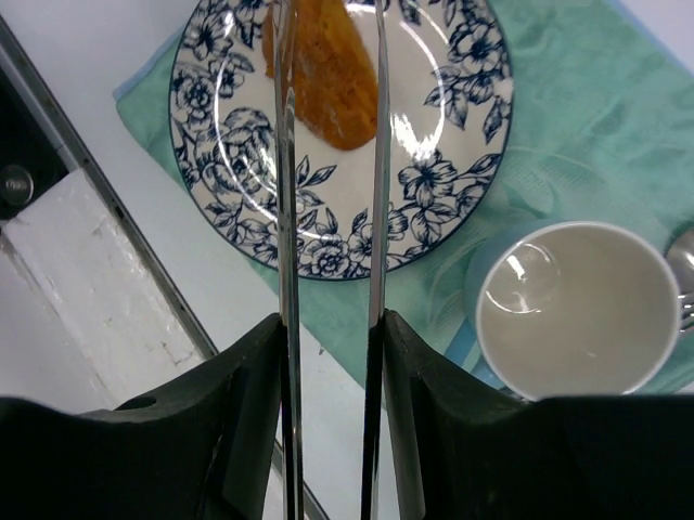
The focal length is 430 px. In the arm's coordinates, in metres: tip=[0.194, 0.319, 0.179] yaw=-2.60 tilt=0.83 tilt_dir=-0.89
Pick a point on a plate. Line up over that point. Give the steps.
Plate: at (451, 81)
Where the gripper would land: (372, 282)
Gap right in the image ≈ 0.049 m
Gap up in the image ≈ 0.124 m
Image right, in the arm's axes = (cos(yaw), sin(yaw)) = (cos(-2.60), sin(-2.60)) = (-0.857, -0.516)
Image up, in the arm's axes = (-sin(yaw), cos(yaw)) = (0.516, -0.857)
Move = gap right × image right + gap up × image up = 0.049 × (-0.857, -0.516) + 0.124 × (0.516, -0.857) = (0.022, -0.132) m
Target = tip + move = (0.194, 0.319) + (0.022, -0.132) = (0.216, 0.187) m
Distance to move = √(0.022² + (-0.132)²) = 0.134 m
Lined up before the move (within 0.02 m)? 0.134 ≥ 0.02, so no
